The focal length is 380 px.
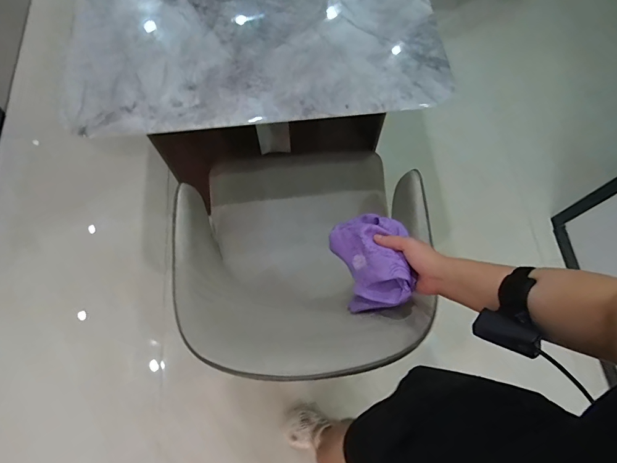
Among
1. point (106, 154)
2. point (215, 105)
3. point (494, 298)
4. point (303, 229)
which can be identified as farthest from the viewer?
point (106, 154)

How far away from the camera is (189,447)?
1.359 m

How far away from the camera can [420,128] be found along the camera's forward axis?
1723 millimetres

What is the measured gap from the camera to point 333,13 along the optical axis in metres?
0.956

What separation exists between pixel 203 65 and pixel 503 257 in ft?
4.651

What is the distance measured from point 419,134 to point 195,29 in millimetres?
1113

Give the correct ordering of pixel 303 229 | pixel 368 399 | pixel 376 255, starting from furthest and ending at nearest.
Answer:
pixel 368 399
pixel 303 229
pixel 376 255

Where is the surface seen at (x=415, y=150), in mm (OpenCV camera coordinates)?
(487, -369, 1712)

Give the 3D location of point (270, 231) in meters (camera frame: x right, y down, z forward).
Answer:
(-0.107, -0.001, 1.065)

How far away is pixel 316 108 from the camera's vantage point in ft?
2.768

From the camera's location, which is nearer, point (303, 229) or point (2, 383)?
point (303, 229)

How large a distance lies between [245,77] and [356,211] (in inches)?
17.73

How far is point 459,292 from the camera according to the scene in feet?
1.713

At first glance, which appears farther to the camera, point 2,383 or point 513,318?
point 2,383

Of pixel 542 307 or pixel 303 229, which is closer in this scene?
pixel 542 307

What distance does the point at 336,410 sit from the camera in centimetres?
137.0

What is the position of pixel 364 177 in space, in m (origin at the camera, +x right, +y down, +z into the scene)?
(0.176, -0.169, 1.176)

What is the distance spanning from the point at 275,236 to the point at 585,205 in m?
1.316

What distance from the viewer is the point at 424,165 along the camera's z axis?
5.629ft

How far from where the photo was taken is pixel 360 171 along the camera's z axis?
46.28 inches

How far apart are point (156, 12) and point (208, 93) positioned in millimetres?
297

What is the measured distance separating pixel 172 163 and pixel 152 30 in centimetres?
36.7

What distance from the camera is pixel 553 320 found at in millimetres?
411
